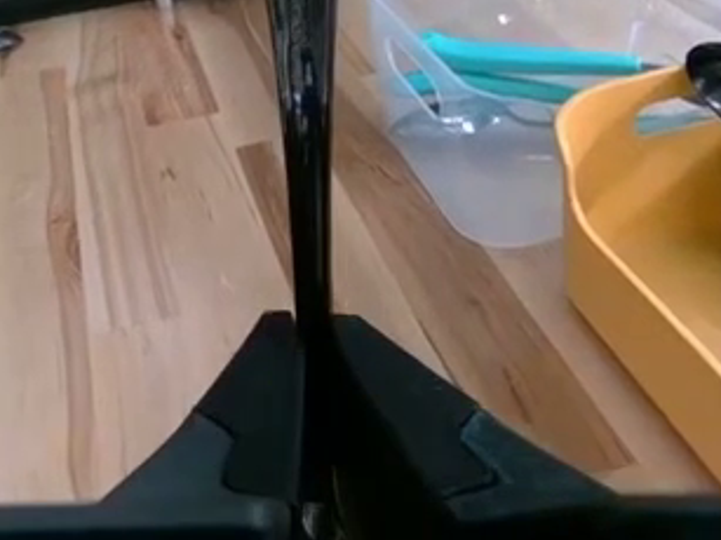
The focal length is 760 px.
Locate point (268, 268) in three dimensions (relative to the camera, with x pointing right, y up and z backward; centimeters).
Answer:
(-4.2, 0.1, -33.9)

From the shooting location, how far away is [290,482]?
6.3 cm

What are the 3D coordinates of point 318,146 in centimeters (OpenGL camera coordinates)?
(-0.5, 1.5, -9.3)

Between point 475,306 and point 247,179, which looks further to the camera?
point 247,179

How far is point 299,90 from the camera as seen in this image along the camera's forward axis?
0.09 metres

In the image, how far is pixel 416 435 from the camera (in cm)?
7.2

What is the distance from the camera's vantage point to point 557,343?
310 mm

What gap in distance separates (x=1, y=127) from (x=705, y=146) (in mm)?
365

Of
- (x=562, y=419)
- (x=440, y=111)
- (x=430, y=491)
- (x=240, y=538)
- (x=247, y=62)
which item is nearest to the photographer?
(x=240, y=538)

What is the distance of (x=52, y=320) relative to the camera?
31.5cm

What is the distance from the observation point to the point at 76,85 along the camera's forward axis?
456mm

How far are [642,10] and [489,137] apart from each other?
0.19 metres

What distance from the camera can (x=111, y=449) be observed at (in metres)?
0.27

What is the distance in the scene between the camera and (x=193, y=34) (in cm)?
50.4

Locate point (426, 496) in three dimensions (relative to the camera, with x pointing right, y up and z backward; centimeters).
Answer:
(0.5, -1.8, -6.4)

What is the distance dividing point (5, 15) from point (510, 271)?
1.359 feet

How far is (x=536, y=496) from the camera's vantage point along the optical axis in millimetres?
63

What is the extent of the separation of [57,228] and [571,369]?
239 millimetres

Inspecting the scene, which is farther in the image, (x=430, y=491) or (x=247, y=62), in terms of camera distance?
(x=247, y=62)

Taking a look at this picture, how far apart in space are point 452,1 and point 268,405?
503 mm

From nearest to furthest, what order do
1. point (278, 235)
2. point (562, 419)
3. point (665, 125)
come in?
point (562, 419) → point (665, 125) → point (278, 235)

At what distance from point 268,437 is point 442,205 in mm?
307

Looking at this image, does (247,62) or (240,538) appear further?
(247,62)
